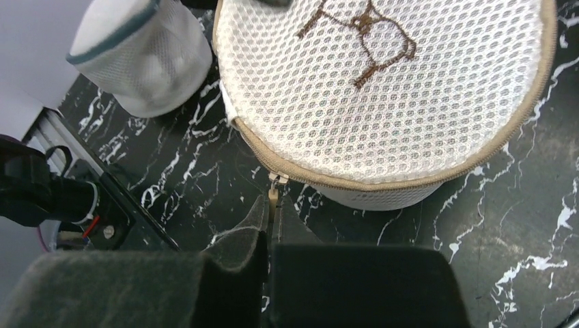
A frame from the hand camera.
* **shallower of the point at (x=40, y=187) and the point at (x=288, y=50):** the point at (x=288, y=50)
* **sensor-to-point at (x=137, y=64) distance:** 340 mm
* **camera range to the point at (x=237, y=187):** 353 mm
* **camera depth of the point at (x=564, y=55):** 249 mm
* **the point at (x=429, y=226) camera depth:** 256 mm
